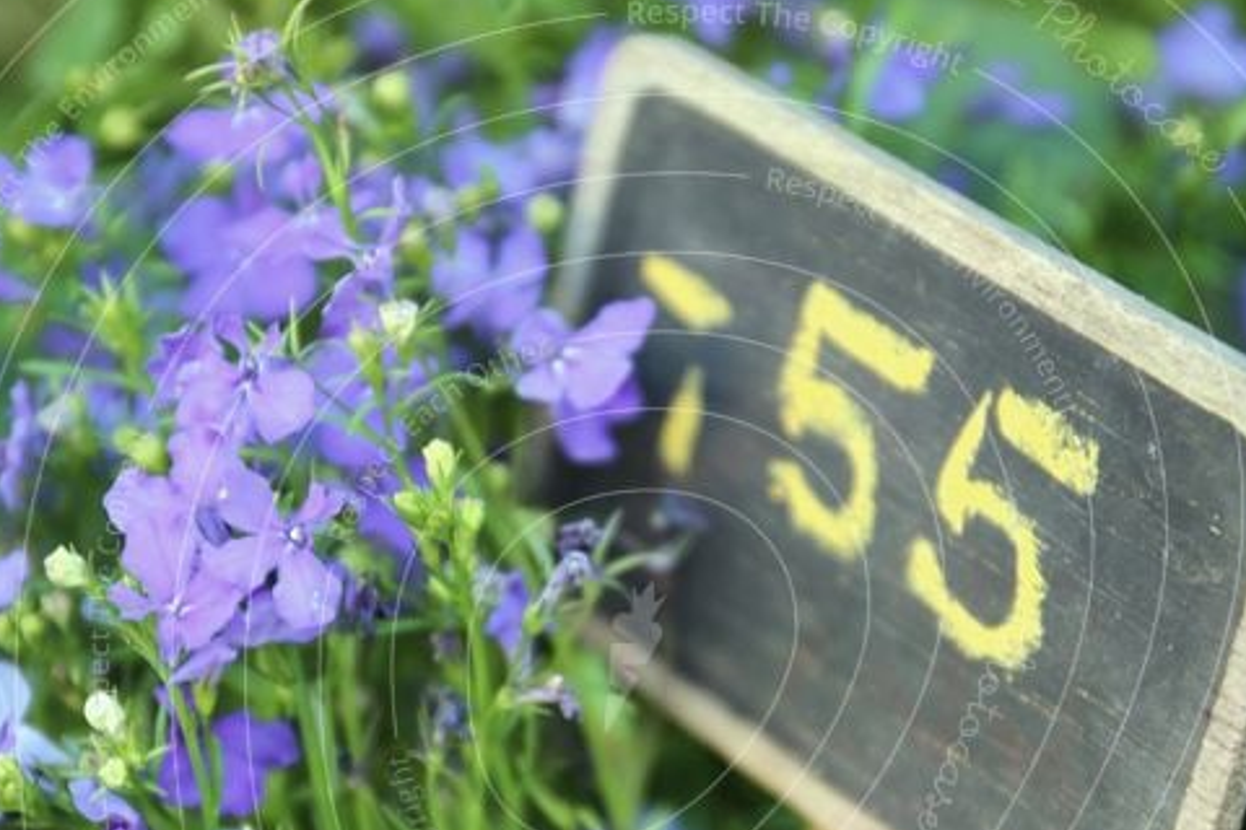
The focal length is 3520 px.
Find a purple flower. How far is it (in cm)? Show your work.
Location: (167, 564)
Edge pixels: (131, 470), (198, 649)
Size in pixels = √((198 - 131)² + (649 - 470)²) = 191 px
Real size ≈ 1.8 cm
Depth = focal length × real size / size in pixels = 3520 × 1.8 / 191 = 33.2 cm
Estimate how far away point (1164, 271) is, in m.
0.403
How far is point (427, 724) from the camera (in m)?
0.359
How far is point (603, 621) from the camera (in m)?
0.377
